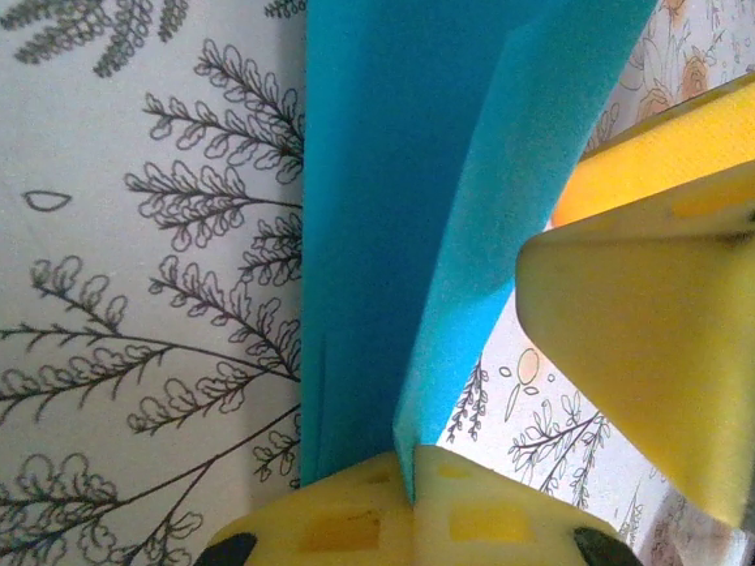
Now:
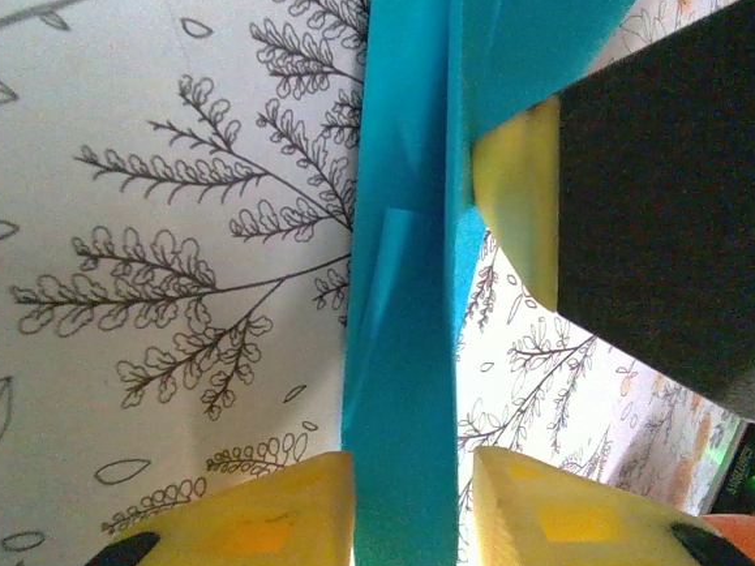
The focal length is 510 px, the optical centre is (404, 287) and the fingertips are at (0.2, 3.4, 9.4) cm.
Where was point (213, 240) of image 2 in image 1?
[107, 446]
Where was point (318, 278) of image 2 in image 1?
[258, 446]
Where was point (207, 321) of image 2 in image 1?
[112, 543]
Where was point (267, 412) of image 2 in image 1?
out of view
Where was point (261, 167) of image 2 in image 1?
[162, 341]
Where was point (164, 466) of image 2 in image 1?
out of view
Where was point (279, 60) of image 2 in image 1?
[171, 208]
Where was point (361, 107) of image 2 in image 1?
[297, 233]
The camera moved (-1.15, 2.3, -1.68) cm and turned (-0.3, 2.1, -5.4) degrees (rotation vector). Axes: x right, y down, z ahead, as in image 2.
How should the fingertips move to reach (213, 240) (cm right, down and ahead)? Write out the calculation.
Same point in image 1: (107, 446)
Lens distortion: small
With the camera's turn undone = (107, 446) rotated by (0.3, -2.1, 5.4) degrees = (68, 417)
Shift in y = 417 − 240 = 177 px
Pixels from centre = 417 − 287 = 130 px
Depth = (focal length × move down − pixels from centre × move ahead) / shift = (510 × 2.3 − 130 × (-1.68)) / 177 = (1173 − (-218.4)) / 177 = 1391.4 / 177 = 7.9 cm
Right of the camera = (x − centre x) × depth / focal length = (213 − 404) × 7.9 / 510 = -3.0 cm
Down from the camera = (y − centre y) × depth / focal length = (240 − 287) × 7.9 / 510 = -0.7 cm
From the fingertips = (right, down, depth) − fingertips = (-3.0, -0.7, 7.9) − (0.2, 3.4, 9.4) = (-3.2, -4.1, -1.5) cm
Is that point where the fingertips would close? no
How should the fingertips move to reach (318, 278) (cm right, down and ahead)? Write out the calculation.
Same point in image 1: (258, 446)
Lens distortion: small
With the camera's turn undone = (258, 446) rotated by (0.3, -2.1, 5.4) degrees = (223, 429)
Shift in y = 429 − 278 = 151 px
Pixels from centre = 429 − 287 = 142 px
Depth = (focal length × move down − pixels from centre × move ahead) / shift = (510 × 2.3 − 142 × (-1.68)) / 151 = (1173 − (-238.56)) / 151 = 1411.56 / 151 = 9.3 cm
Right of the camera = (x − centre x) × depth / focal length = (318 − 404) × 9.3 / 510 = -1.6 cm
Down from the camera = (y − centre y) × depth / focal length = (278 − 287) × 9.3 / 510 = -0.2 cm
From the fingertips = (right, down, depth) − fingertips = (-1.6, -0.2, 9.3) − (0.2, 3.4, 9.4) = (-1.8, -3.6, -0.1) cm
Is that point where the fingertips would close? no
